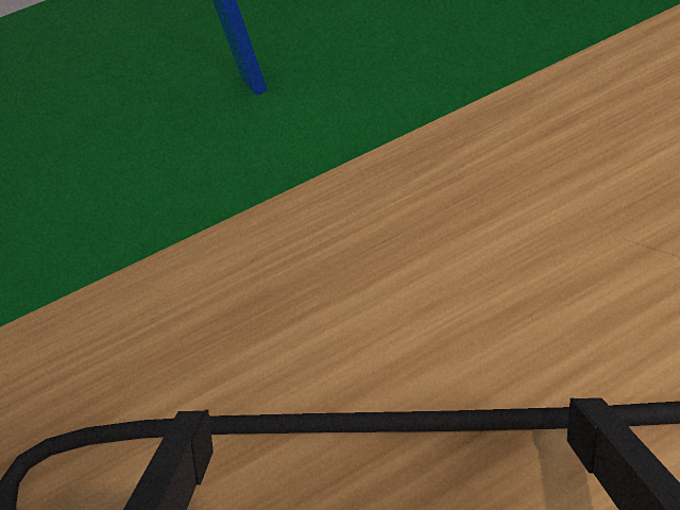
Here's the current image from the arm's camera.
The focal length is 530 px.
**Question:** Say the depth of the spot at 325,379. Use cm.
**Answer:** 19.6 cm

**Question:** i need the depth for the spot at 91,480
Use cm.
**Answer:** 18.9 cm

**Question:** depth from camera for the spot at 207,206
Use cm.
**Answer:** 157.0 cm

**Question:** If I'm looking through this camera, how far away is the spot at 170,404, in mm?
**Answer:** 204 mm

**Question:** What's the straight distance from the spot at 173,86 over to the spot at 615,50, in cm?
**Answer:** 218.6 cm

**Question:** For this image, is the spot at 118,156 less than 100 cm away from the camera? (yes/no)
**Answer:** no

